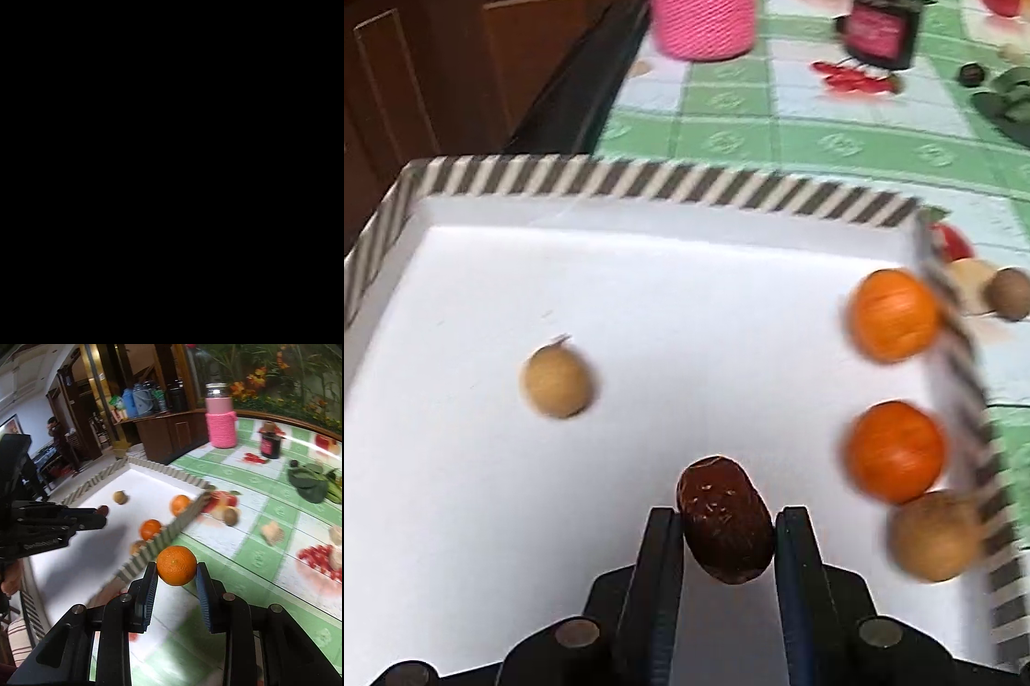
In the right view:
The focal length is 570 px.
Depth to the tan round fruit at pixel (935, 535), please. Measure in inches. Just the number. 5.6
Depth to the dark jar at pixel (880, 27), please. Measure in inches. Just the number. 14.0
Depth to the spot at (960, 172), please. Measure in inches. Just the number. 11.5
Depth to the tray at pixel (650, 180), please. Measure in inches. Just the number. 8.8
